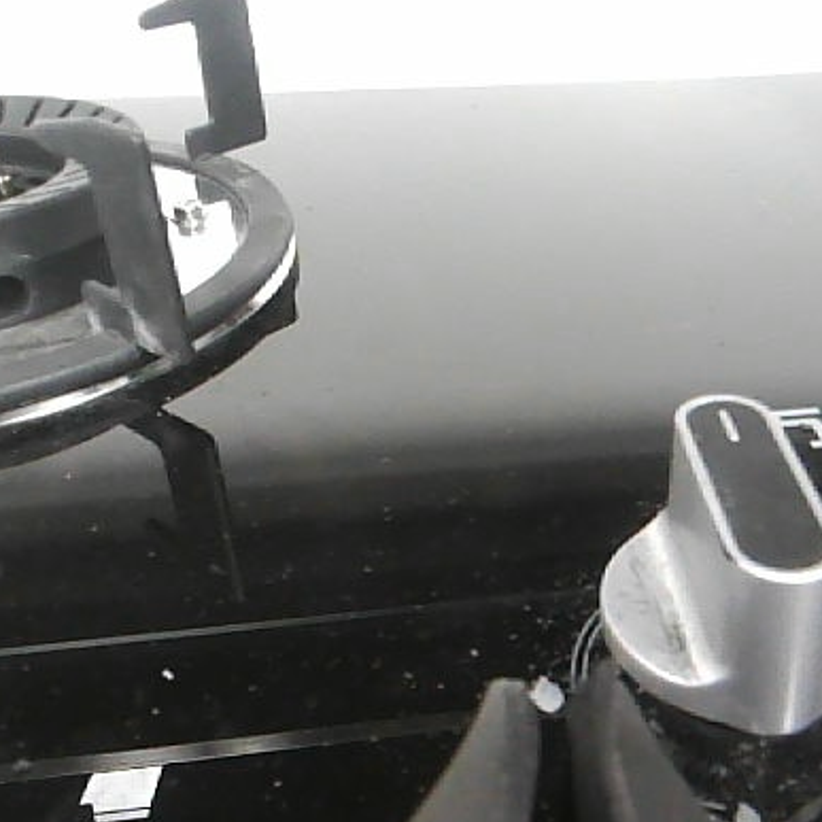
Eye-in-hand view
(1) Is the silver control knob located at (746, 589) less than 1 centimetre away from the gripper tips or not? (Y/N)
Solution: N.
